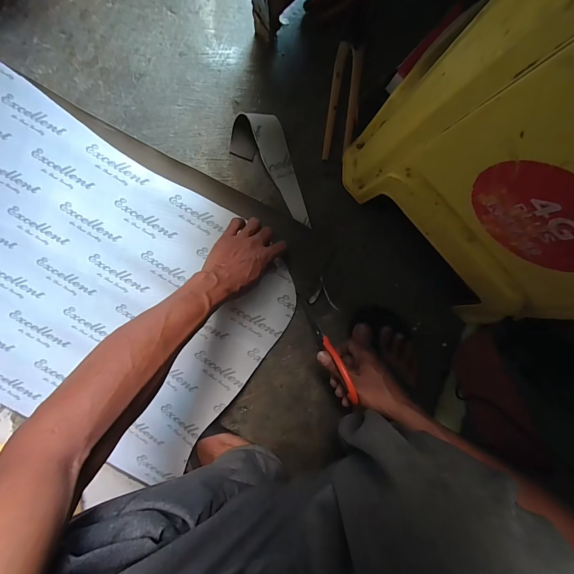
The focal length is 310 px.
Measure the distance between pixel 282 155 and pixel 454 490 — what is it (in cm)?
48.8

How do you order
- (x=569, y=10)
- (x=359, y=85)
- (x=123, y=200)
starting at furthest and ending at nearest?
(x=123, y=200) → (x=359, y=85) → (x=569, y=10)

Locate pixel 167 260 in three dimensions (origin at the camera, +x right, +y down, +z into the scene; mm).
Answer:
(-210, -47, 548)

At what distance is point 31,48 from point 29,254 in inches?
13.51

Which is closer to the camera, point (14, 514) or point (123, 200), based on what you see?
point (14, 514)

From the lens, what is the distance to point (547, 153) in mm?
216

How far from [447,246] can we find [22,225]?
0.69m

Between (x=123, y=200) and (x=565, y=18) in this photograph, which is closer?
(x=565, y=18)

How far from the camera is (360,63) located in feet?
1.59

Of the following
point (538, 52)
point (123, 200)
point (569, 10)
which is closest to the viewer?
point (569, 10)

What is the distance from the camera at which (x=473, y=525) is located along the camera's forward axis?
14.5 cm

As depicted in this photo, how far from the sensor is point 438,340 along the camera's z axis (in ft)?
1.78

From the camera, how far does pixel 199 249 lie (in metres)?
0.54

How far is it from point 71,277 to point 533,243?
668 mm

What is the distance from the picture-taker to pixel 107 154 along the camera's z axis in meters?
0.53

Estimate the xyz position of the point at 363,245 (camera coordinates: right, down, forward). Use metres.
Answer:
(0.127, -0.069, 0.516)

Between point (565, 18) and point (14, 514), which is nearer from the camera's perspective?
point (565, 18)

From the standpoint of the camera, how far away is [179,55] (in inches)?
20.34

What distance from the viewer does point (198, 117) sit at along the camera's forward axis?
0.52m

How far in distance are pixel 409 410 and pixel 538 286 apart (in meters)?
0.20

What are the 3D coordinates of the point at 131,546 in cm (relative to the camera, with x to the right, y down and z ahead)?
(-12.4, 20.7, 24.8)

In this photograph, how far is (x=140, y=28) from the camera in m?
0.51

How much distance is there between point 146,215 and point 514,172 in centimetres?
51.5
